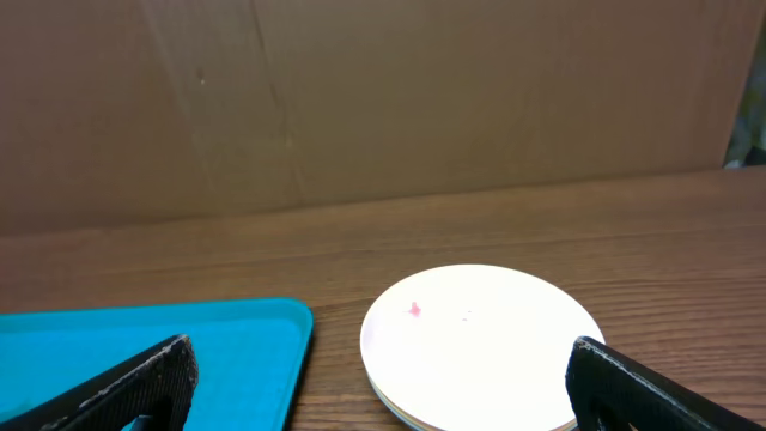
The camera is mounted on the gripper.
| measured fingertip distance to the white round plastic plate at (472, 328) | 25.6cm |
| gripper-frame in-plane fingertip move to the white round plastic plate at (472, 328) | right: 7.8cm, then down: 15.5cm |
